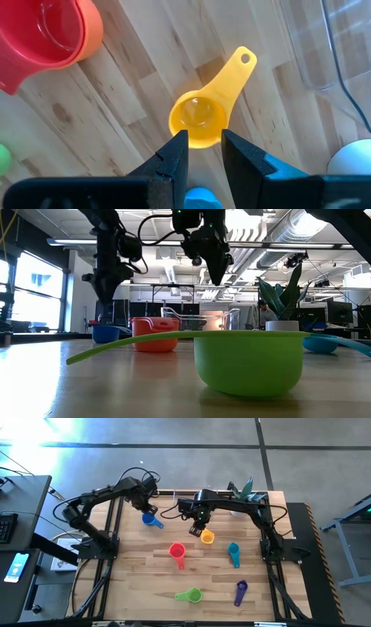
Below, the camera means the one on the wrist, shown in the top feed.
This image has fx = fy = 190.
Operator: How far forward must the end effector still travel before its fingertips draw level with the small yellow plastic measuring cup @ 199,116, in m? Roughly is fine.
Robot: approx. 0.15 meters
